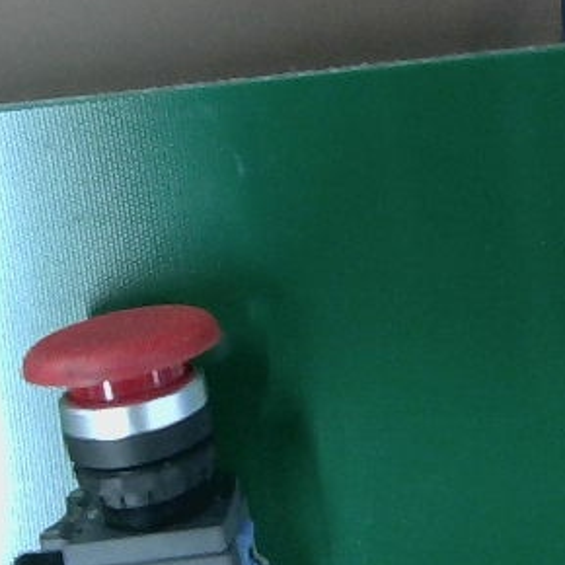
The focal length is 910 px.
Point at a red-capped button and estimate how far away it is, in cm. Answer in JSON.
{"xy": [121, 357], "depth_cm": 17.3}
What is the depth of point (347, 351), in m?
0.19
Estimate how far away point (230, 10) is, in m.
0.26
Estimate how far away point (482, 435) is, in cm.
19.3
